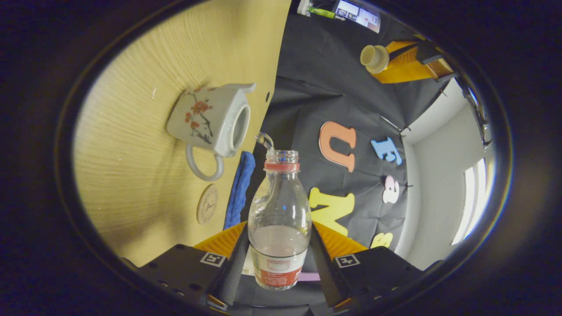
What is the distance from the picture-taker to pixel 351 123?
3.524 feet

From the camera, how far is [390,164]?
104.8 centimetres

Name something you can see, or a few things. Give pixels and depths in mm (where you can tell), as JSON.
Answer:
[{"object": "water bottle", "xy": [279, 219]}, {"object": "table", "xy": [131, 87]}, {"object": "lid", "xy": [374, 58]}, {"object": "open teapot", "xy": [210, 120], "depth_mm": 95}]

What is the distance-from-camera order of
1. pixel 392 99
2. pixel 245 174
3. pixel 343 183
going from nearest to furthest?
1. pixel 245 174
2. pixel 343 183
3. pixel 392 99

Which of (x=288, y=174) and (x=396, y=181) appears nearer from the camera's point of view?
(x=288, y=174)

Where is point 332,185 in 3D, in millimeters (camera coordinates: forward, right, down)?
(823, 311, 167)

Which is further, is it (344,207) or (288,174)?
(344,207)

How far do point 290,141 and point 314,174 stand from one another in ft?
0.861

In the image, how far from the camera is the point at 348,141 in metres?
0.991

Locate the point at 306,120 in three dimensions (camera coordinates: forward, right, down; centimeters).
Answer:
(94.2, 17.6, -32.3)

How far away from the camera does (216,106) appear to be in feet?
0.316

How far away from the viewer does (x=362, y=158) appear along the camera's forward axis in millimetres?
974

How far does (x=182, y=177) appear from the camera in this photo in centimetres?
15.5

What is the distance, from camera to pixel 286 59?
0.840 metres

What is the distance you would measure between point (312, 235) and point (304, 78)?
1.273 m

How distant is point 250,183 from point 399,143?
5.518 feet

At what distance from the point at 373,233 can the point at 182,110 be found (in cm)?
123.3

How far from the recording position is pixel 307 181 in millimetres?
791
